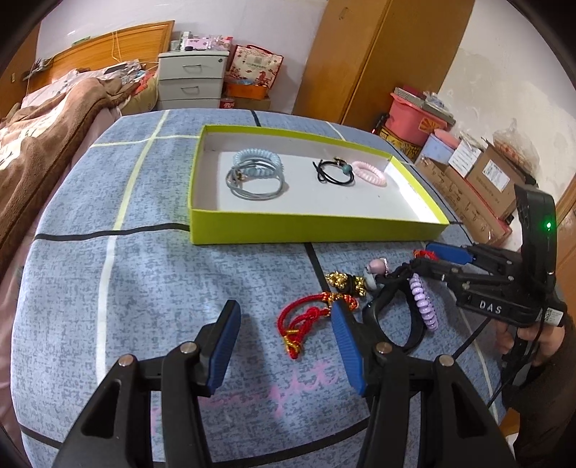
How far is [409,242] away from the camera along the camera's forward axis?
0.725 ft

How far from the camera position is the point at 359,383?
6.3 centimetres

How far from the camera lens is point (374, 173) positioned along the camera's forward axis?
0.302m

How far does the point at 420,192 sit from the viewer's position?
258 millimetres

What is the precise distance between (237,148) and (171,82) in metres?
1.159

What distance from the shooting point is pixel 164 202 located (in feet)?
0.550

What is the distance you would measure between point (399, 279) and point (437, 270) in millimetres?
46

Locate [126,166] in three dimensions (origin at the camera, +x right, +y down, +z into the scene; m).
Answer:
(-0.175, -0.090, 0.186)

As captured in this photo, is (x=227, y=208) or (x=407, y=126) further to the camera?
(x=407, y=126)

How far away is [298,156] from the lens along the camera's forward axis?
0.268 metres

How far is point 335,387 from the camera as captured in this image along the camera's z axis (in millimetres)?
111

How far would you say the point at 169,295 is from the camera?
12.4cm

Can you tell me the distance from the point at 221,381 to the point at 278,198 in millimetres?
167

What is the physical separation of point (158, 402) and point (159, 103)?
4.650ft

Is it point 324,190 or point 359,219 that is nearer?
point 359,219

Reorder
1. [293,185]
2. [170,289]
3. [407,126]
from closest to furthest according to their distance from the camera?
1. [170,289]
2. [293,185]
3. [407,126]

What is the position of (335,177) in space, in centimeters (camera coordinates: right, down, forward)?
(6.2, -8.6, 25.7)

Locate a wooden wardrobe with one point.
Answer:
(360, 61)

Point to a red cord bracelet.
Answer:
(306, 320)
